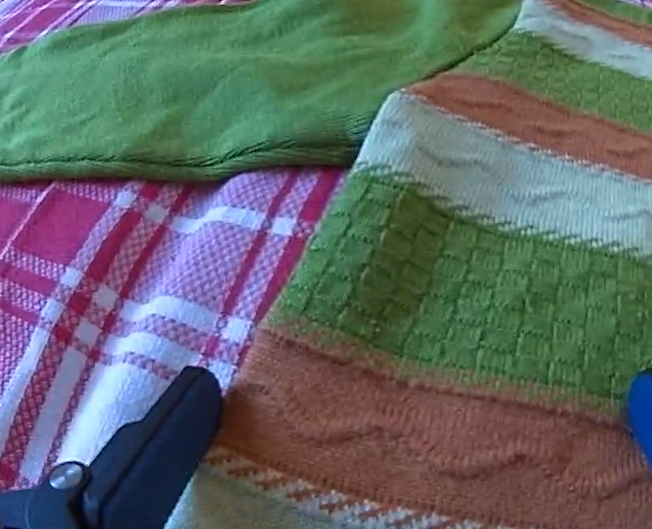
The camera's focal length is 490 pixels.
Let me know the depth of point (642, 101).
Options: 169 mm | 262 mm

169 mm

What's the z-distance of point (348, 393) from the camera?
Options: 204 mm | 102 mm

102 mm

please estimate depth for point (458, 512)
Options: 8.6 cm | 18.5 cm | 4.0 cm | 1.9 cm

8.6 cm

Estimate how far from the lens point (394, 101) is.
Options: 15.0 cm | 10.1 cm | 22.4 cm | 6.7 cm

15.0 cm

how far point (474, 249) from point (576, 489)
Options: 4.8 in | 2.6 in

2.6 in

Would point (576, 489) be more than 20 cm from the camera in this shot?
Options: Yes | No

No

